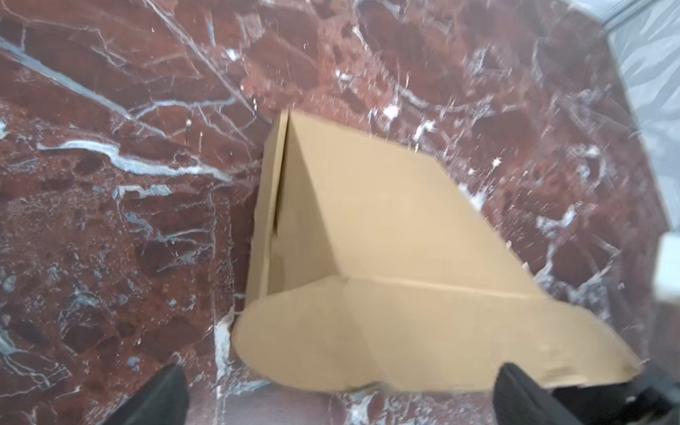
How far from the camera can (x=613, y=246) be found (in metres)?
0.50

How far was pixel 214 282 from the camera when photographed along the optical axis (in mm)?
259

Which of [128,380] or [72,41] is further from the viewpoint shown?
[72,41]

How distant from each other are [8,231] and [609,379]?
34.1 cm

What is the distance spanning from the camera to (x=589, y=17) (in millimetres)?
700

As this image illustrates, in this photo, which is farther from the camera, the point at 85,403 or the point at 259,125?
the point at 259,125

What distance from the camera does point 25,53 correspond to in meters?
0.24

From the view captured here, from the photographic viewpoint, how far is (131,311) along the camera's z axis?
23.3cm

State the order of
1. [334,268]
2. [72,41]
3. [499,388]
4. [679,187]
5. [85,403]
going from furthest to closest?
[679,187], [72,41], [85,403], [334,268], [499,388]

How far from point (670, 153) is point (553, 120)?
317 mm

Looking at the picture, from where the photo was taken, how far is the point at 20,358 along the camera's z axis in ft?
0.67

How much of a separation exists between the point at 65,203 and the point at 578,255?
1.785 feet

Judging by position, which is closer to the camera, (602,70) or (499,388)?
(499,388)

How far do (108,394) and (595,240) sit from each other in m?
0.56

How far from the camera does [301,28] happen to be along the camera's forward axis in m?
0.36

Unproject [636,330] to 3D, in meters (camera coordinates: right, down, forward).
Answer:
(0.389, 0.144, 0.467)

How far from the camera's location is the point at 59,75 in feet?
0.81

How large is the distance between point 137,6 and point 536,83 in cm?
53.6

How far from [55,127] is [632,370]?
0.38 meters

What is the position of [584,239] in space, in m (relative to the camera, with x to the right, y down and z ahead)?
(0.329, 0.033, 0.472)

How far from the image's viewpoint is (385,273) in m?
0.17

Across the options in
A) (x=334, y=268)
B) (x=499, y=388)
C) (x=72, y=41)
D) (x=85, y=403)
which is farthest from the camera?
(x=72, y=41)

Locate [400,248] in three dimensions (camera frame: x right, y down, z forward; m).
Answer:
(0.032, 0.018, 0.190)
